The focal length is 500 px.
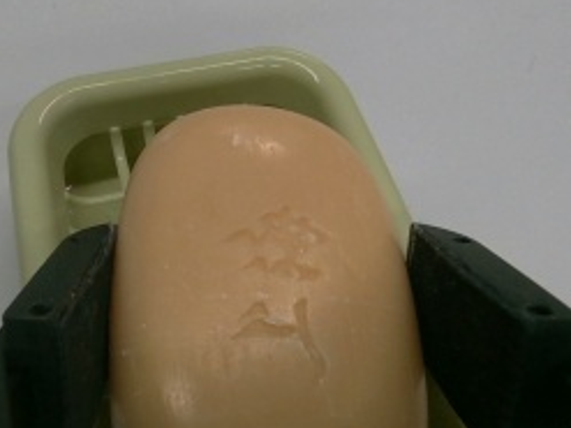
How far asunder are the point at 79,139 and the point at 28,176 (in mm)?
20

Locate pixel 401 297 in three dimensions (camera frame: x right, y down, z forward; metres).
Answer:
(0.019, 0.014, 0.089)

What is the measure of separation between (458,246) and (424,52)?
0.375ft

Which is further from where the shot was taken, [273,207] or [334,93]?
[334,93]

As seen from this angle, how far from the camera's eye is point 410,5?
194 mm

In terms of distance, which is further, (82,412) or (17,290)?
(17,290)

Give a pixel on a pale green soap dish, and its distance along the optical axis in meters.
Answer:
[68,128], 0.116 meters

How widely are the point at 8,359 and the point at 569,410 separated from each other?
0.08 metres

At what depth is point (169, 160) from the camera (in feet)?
0.29

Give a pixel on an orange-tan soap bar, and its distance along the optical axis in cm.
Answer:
(264, 325), 7.5 cm

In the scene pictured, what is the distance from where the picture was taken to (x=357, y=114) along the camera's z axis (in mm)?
128

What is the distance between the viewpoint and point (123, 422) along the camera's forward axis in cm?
7.3

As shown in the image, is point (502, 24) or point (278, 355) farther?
point (502, 24)

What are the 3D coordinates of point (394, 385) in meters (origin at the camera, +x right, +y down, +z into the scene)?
(0.016, 0.027, 0.080)

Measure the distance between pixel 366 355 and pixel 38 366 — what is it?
0.05 metres

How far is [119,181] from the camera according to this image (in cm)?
13.3

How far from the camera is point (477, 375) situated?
7.9cm

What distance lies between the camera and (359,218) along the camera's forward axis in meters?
0.09

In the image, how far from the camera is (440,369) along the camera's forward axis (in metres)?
0.09
